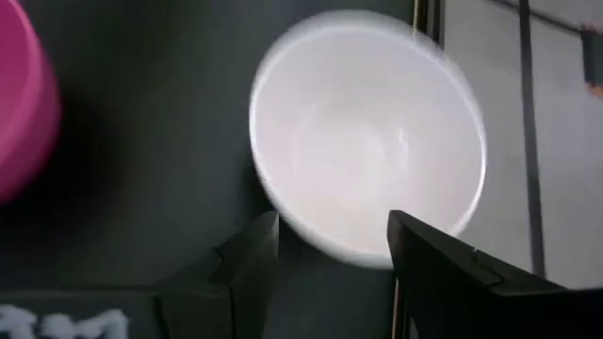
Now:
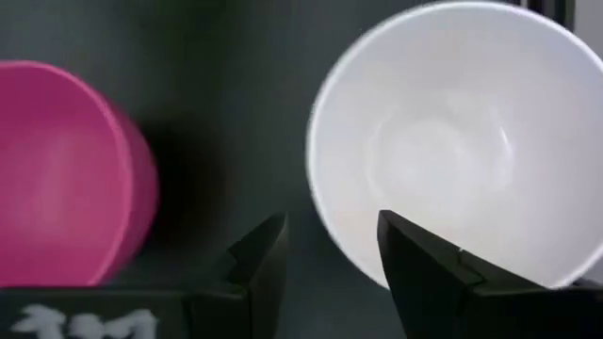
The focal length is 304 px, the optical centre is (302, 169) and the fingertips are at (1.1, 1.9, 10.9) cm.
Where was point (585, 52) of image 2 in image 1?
[458, 91]
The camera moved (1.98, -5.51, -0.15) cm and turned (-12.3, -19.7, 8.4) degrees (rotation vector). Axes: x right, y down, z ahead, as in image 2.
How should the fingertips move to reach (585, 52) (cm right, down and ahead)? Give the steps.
Match in image 1: (458, 91)
Lens distortion: small
Without the rotation = (458, 91) rotated by (12.3, 19.7, -8.4) degrees = (631, -66)
Shift in y = -66 − 52 = -118 px
Pixels from centre = -66 − 169 = -235 px
Depth = (focal length × move down − pixels from centre × move ahead) ÷ shift = (304 × (-5.51) − (-235) × (-0.15)) ÷ (-118) = (-1675.04 − 35.25) ÷ (-118) = -1710.29 ÷ (-118) = 14.5 cm
Right of the camera = (x − centre x) × depth ÷ focal length = (585 − 302) × 14.5 ÷ 304 = 13.5 cm
Down from the camera = (y − centre y) × depth ÷ focal length = (52 − 169) × 14.5 ÷ 304 = -5.6 cm
From the fingertips = (right, down, depth) − fingertips = (13.5, -5.6, 14.5) − (1.1, 1.9, 10.9) = (12.4, -7.5, 3.6) cm
Is that point where the fingertips would close? no
